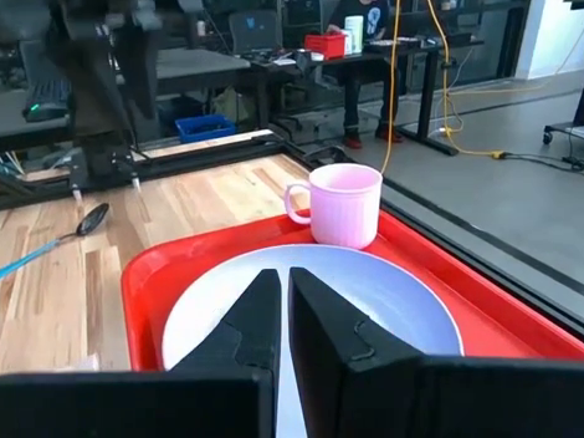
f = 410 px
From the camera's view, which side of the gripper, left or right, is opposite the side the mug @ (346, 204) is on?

left

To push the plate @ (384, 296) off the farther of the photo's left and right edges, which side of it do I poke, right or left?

right

